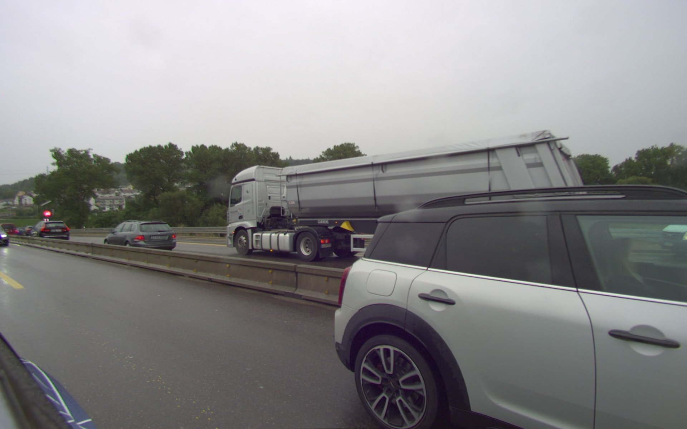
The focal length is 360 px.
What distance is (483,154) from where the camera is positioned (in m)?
8.47

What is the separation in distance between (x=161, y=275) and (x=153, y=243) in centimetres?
449

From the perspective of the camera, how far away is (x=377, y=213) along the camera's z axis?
2736 millimetres

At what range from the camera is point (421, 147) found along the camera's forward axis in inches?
371

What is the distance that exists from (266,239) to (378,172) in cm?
542

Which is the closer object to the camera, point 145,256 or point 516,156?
point 516,156

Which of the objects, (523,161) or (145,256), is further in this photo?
(145,256)

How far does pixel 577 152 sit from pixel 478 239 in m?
6.49

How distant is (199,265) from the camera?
875 cm

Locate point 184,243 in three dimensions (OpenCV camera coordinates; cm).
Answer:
(-615, 117, 1426)

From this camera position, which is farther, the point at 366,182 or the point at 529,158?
the point at 366,182

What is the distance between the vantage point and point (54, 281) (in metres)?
8.87

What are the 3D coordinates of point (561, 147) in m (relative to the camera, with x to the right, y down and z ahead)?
(4.62, -1.31, 7.38)

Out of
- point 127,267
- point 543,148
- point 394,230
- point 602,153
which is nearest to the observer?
point 394,230

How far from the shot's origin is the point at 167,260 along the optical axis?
9.92 m

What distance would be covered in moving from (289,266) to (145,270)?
4503 millimetres

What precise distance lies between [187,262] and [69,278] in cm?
324

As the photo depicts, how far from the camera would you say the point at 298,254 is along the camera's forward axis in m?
12.7

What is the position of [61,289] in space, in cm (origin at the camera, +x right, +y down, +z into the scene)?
(-616, 164, 795)

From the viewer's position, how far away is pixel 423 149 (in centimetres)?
932

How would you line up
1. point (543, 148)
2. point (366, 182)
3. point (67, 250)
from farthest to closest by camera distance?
point (67, 250), point (366, 182), point (543, 148)

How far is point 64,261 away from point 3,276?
382 centimetres

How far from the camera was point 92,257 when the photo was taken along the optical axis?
550 inches
